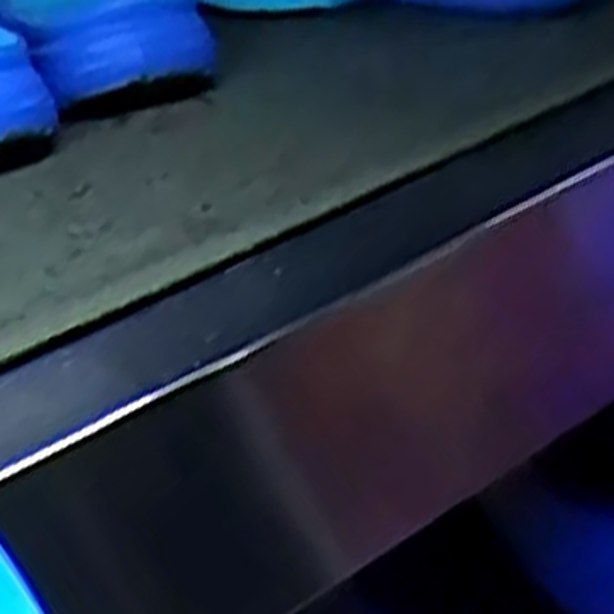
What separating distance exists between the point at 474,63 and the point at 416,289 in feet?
2.264

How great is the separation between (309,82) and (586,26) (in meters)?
0.129

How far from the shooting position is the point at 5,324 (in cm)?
38.8

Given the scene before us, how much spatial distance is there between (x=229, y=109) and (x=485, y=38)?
129 millimetres

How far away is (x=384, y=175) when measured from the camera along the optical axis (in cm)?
47.2

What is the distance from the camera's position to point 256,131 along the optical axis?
1.742 feet

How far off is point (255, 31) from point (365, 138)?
0.474 feet

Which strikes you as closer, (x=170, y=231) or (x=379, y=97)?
(x=170, y=231)

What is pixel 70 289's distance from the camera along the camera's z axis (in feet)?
1.343

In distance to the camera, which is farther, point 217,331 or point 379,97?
point 379,97

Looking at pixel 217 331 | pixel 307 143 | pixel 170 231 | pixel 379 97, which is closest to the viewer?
pixel 217 331

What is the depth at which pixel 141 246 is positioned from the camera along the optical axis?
0.432 meters

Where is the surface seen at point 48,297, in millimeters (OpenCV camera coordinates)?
(-77, -3, 403)

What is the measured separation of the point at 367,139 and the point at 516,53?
0.114 m

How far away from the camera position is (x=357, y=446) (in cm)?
146.9

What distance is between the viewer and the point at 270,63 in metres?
0.602

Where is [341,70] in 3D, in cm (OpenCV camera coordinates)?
(1.5, -10.1, 59.5)

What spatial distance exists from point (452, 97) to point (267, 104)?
0.244ft

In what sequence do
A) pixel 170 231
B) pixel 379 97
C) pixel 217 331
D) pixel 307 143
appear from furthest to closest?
pixel 379 97, pixel 307 143, pixel 170 231, pixel 217 331

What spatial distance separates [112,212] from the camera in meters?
0.458

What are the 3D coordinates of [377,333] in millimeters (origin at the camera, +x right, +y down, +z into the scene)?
(70, 27, 1358)

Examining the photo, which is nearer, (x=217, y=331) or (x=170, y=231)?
(x=217, y=331)

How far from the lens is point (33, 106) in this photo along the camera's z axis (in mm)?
486
